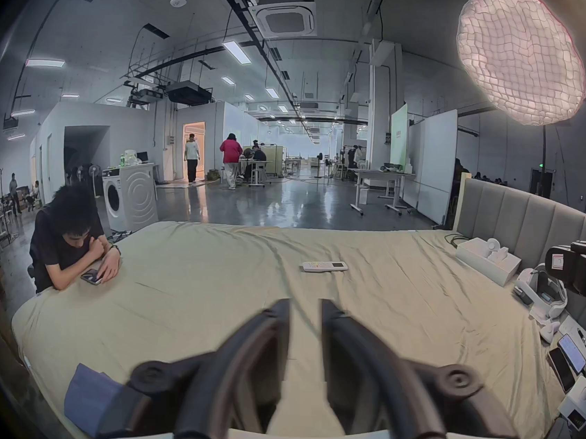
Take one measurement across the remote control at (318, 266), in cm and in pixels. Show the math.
True span: about 16.0 cm
Endpoints: (302, 266), (347, 266)
Span in pixels = 347 - 302 = 45 px
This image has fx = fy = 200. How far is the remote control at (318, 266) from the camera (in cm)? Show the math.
Depth = focal length * true span / span in pixels = 200 * 16.0 / 45 = 71.1 cm
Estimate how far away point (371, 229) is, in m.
2.54
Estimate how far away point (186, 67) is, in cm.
463.6
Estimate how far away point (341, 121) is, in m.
6.56
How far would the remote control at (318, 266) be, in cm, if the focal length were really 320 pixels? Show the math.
Depth = focal length * true span / span in pixels = 320 * 16.0 / 45 = 113.8 cm
